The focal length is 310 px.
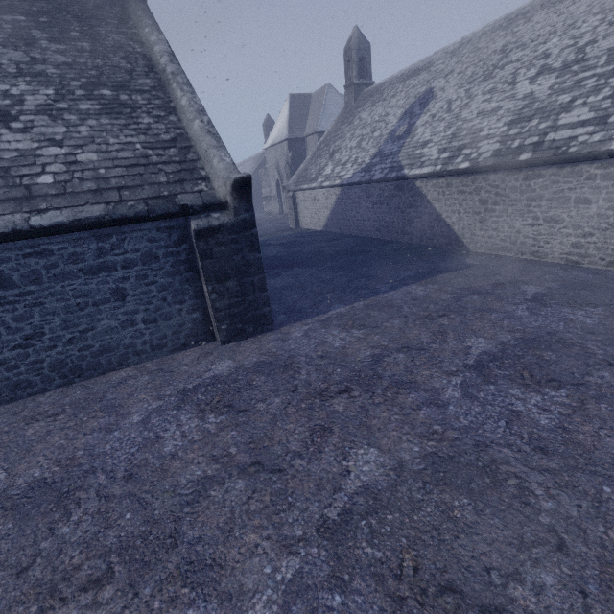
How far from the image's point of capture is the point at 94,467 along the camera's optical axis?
3.87 m

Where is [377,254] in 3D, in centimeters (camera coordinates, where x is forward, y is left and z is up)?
(1270, -292, 216)

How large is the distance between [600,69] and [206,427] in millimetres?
13692

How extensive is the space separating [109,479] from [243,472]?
164 centimetres

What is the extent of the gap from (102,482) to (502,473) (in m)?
4.48

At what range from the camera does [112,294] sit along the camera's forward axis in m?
5.74

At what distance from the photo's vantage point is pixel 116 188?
18.3 feet

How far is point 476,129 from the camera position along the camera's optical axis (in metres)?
11.3

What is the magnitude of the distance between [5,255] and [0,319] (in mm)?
1094

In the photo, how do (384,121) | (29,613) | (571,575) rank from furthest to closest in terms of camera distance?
(384,121)
(29,613)
(571,575)

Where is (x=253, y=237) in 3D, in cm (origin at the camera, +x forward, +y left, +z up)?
(626, 109, 142)

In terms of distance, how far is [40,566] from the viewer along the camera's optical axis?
2.84m

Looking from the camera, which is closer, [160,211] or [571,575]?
[571,575]

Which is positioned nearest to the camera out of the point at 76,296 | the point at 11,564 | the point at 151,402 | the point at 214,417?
the point at 11,564

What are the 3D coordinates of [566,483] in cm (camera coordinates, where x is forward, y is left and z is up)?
(298, -252, -171)

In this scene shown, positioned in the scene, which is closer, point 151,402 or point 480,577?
point 480,577

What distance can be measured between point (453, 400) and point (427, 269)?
6.60 m

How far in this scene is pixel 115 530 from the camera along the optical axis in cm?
308

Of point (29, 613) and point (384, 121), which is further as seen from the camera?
point (384, 121)

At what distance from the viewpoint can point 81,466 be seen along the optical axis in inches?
154

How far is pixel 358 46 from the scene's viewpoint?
22.2 m

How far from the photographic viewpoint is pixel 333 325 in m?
6.89

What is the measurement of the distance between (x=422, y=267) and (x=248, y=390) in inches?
301
